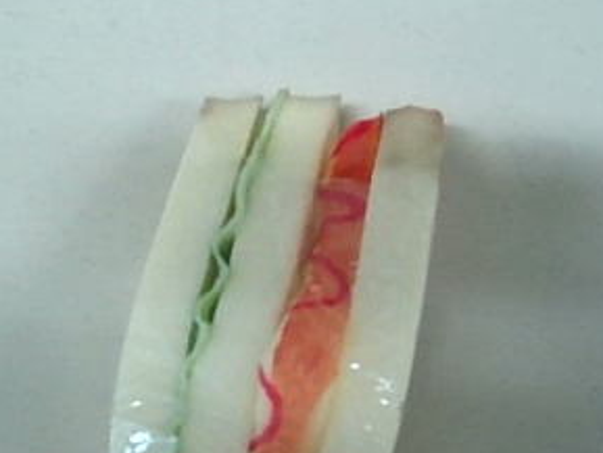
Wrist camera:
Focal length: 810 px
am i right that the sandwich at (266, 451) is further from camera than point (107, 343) Nope.
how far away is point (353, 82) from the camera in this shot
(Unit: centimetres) 17.1 centimetres.
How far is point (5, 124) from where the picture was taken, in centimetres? 18.2 centimetres.
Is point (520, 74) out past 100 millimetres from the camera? Yep.
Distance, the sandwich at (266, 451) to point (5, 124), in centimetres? 10.4 centimetres.
